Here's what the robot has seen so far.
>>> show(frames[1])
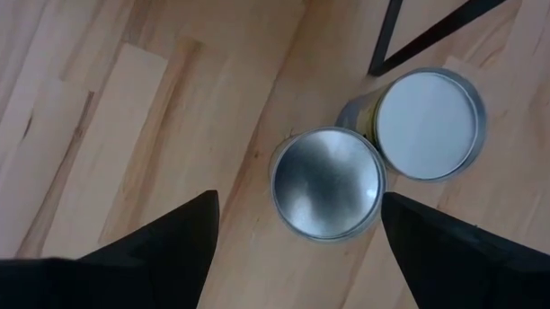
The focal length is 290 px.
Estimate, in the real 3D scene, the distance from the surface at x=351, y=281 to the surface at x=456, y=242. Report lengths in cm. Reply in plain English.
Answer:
Straight-line distance, the surface at x=351, y=281 to the surface at x=456, y=242: 22.4 cm.
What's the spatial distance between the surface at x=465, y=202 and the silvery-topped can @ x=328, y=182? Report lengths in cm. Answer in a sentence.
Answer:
The surface at x=465, y=202 and the silvery-topped can @ x=328, y=182 are 18.3 cm apart.
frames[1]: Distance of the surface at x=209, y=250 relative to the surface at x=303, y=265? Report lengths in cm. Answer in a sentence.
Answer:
The Euclidean distance from the surface at x=303, y=265 to the surface at x=209, y=250 measures 19.1 cm.
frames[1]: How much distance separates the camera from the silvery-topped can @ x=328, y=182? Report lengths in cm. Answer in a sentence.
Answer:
In camera coordinates, the silvery-topped can @ x=328, y=182 has a depth of 17.2 cm.
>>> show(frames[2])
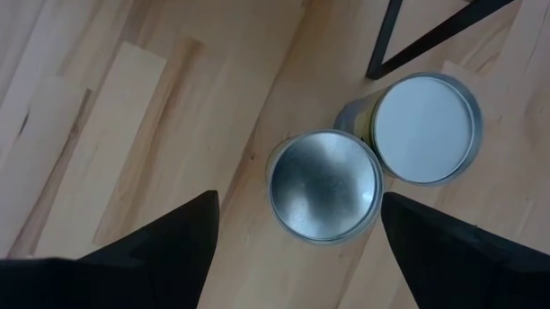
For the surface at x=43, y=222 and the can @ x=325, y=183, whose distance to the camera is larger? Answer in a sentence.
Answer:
Comparing how far the surface at x=43, y=222 and the can @ x=325, y=183 are from the camera, the farther is the surface at x=43, y=222.
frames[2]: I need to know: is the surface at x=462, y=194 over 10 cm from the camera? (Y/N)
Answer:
Y
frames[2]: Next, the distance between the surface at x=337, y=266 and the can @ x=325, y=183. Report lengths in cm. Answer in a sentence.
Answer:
The surface at x=337, y=266 and the can @ x=325, y=183 are 13.3 cm apart.
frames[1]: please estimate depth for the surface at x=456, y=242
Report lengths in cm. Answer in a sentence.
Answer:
The range from the camera to the surface at x=456, y=242 is 6.8 cm.
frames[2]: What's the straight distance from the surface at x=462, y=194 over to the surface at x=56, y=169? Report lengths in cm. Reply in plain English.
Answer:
Straight-line distance, the surface at x=462, y=194 to the surface at x=56, y=169: 37.1 cm.
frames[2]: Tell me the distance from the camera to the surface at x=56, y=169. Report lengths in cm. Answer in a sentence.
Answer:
From where the picture was taken, the surface at x=56, y=169 is about 25.3 cm away.
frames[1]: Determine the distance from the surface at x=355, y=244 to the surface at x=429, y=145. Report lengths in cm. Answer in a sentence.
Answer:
The straight-line distance between the surface at x=355, y=244 and the surface at x=429, y=145 is 13.2 cm.
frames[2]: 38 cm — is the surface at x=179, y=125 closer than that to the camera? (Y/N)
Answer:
Y
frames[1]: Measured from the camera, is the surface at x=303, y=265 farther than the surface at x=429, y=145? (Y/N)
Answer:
Y
